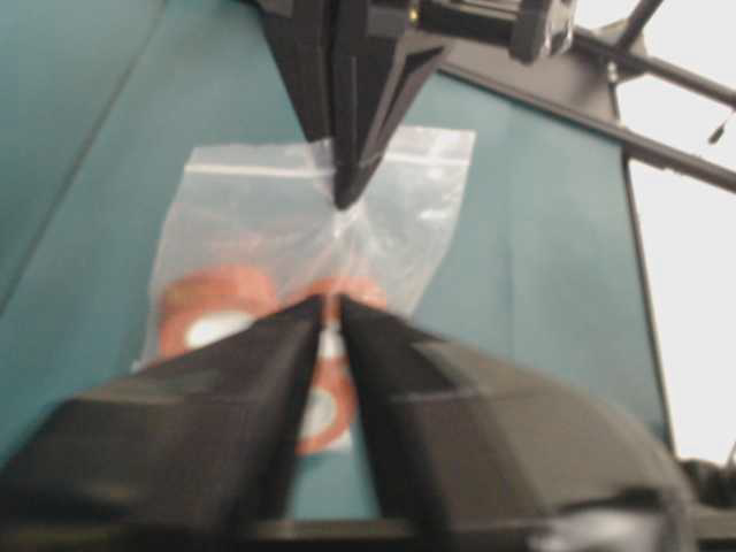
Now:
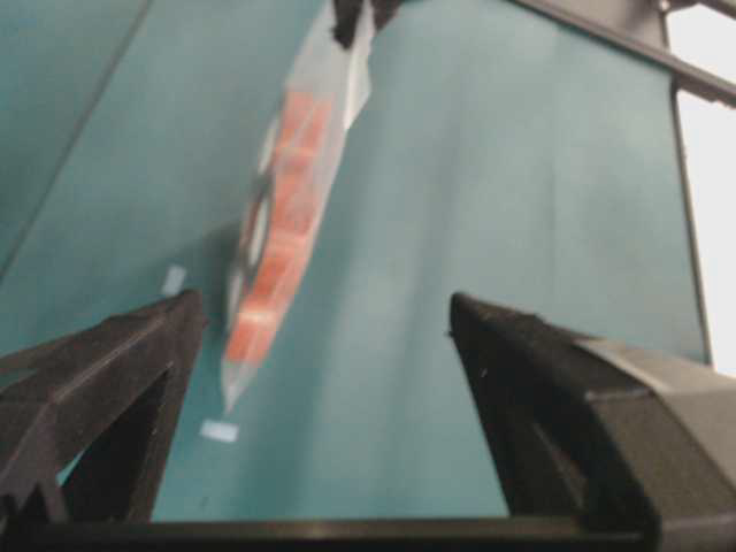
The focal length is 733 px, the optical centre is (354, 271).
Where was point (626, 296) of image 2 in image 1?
[584, 365]
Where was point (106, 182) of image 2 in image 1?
[72, 279]
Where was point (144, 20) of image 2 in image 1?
[110, 118]
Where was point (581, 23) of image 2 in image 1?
[532, 100]
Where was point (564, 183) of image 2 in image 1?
[520, 257]
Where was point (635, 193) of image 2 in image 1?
[590, 263]
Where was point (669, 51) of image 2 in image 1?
[620, 122]
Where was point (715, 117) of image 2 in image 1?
[666, 184]
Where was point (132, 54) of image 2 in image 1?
[98, 152]
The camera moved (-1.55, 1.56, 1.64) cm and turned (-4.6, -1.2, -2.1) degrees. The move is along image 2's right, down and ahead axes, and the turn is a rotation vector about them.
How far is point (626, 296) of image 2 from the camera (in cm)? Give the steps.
Match in image 1: (584, 365)
Lens distortion: small
Corrected for the turn = (584, 365) rotated by (4.6, 1.2, 2.1) degrees = (597, 315)
Disparity in x = 597 − 626 = -29 px
Pixels from centre = 597 − 354 = 243 px
Depth = (focal length × move right − pixels from centre × move ahead) ÷ disparity = (733 × (-1.55) − 243 × 1.64) ÷ (-29) = (-1136.15 − 398.52) ÷ (-29) = -1534.67 ÷ (-29) = 52.9 cm
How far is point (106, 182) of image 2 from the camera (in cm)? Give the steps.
Match in image 1: (72, 279)
Lens distortion: small
Corrected for the turn = (72, 279) rotated by (4.6, 1.2, 2.1) degrees = (90, 210)
Disparity in y = 210 − 182 = 28 px
Pixels from centre = 210 − 271 = -61 px
Depth = (focal length × move down − pixels from centre × move ahead) ÷ disparity = (733 × 1.56 − (-61) × 1.64) ÷ 28 = (1143.48 − (-100.04)) ÷ 28 = 1243.52 ÷ 28 = 44.4 cm
